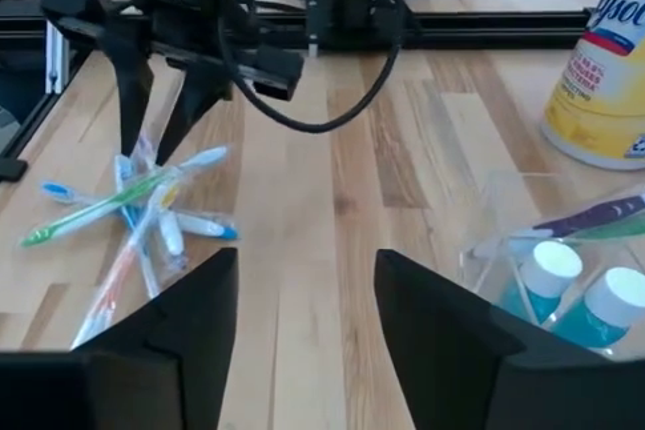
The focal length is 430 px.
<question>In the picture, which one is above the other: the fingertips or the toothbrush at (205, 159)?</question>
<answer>The toothbrush at (205, 159).</answer>
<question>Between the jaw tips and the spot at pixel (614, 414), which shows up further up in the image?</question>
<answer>The jaw tips.</answer>
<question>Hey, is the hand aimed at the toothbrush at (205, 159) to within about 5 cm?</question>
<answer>Nope.</answer>
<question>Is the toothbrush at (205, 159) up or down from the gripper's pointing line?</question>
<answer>Down.</answer>
